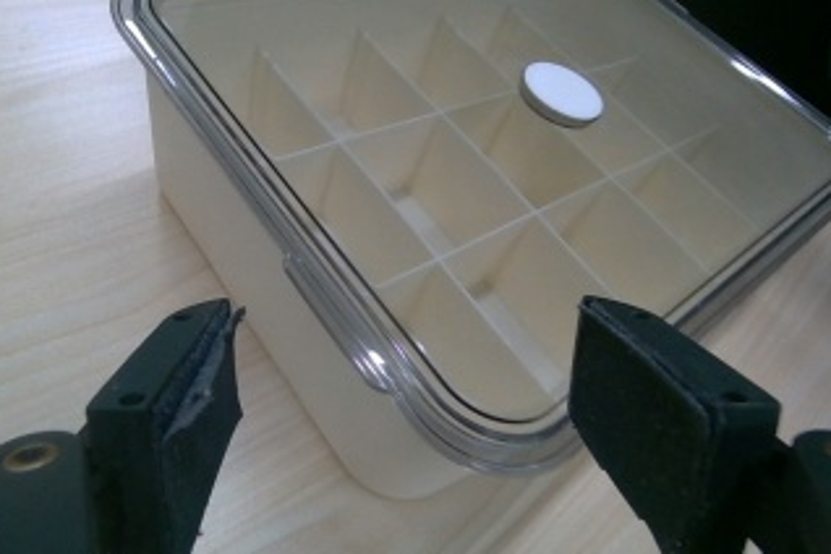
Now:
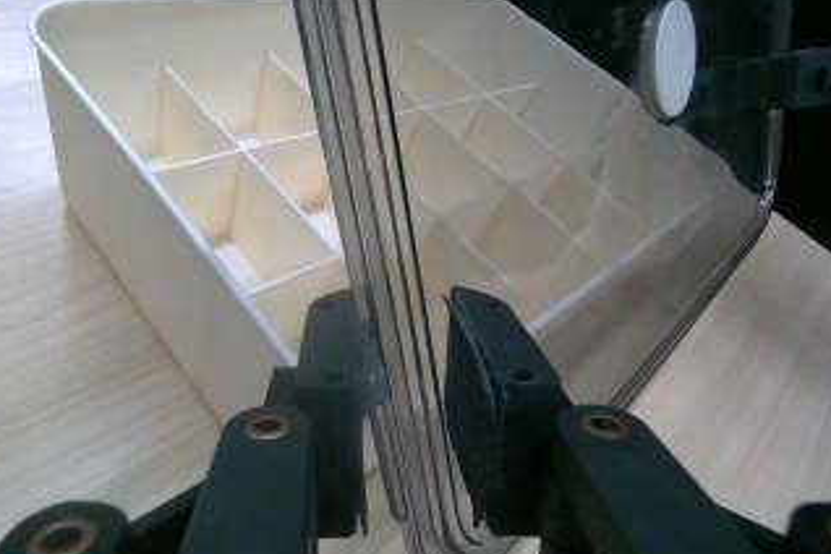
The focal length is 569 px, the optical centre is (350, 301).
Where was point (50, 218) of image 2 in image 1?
[147, 204]
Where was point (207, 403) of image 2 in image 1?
[299, 399]
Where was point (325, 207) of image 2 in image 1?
[412, 193]
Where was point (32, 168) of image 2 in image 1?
[126, 152]
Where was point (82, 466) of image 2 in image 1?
hidden
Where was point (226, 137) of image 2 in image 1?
[322, 127]
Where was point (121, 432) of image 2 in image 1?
hidden
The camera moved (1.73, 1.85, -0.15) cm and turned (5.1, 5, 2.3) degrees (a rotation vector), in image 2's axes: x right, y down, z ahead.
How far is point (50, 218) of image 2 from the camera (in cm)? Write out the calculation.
Same point in image 1: (147, 204)
Lens distortion: small
Corrected for the turn = (147, 204) rotated by (-5.1, -5, -2.3) degrees = (89, 262)
Parallax in y = 262 − 218 = 44 px
Pixels from centre = 262 − 301 = -39 px
Depth = (focal length × move down − pixels from centre × move ahead) / parallax = (569 × 1.85 − (-39) × (-0.15)) / 44 = (1052.65 − 5.85) / 44 = 1046.8 / 44 = 23.8 cm
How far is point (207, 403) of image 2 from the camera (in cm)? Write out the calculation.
Same point in image 1: (299, 399)
Lens distortion: small
Corrected for the turn = (299, 399) rotated by (-5.1, -5, -2.3) degrees = (252, 457)
Parallax in y = 457 − 403 = 54 px
Pixels from centre = 457 − 301 = 156 px
Depth = (focal length × move down − pixels from centre × move ahead) / parallax = (569 × 1.85 − 156 × (-0.15)) / 54 = (1052.65 − (-23.4)) / 54 = 1076.05 / 54 = 19.9 cm
